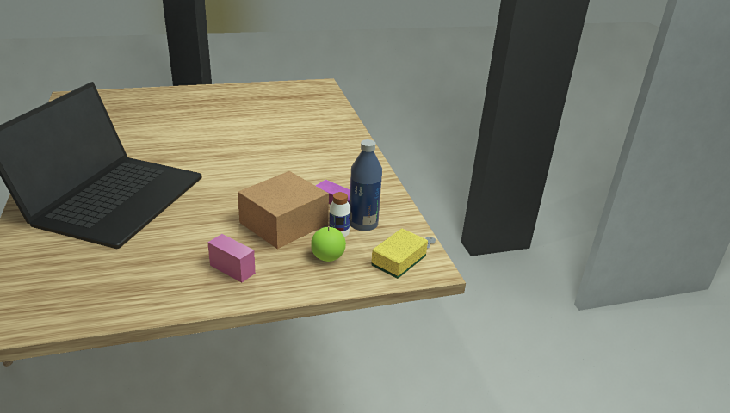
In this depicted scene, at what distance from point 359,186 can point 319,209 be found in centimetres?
10.1

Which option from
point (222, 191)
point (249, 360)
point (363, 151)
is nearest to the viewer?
point (363, 151)

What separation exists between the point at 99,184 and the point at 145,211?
0.168 m

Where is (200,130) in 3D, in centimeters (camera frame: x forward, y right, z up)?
(167.2, -45.7, 21.1)

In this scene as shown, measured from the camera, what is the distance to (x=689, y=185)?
220.8 cm

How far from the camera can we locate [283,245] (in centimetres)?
123.0

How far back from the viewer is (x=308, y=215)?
1.249 m

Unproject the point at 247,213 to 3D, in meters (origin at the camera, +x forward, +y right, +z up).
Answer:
(1.257, -0.245, -0.015)

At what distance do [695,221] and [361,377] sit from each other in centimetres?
141.1

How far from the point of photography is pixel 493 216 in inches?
102.67

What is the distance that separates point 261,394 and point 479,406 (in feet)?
2.370

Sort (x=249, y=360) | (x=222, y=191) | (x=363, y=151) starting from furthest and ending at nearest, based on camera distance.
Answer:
(x=249, y=360)
(x=222, y=191)
(x=363, y=151)

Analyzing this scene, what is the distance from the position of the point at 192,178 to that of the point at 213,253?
1.120ft

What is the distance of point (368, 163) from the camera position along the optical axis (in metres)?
1.220

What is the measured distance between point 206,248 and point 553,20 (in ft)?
5.227

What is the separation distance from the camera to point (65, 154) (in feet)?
4.355

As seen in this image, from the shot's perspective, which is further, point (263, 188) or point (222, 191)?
point (222, 191)

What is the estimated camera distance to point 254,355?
212.9cm

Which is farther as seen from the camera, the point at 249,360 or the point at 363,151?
the point at 249,360

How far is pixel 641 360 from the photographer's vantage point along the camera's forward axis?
220.9 centimetres

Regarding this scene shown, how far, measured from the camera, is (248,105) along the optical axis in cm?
183.8

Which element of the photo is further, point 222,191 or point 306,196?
point 222,191

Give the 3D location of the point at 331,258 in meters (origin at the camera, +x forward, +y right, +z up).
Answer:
(1.171, -0.064, -0.101)
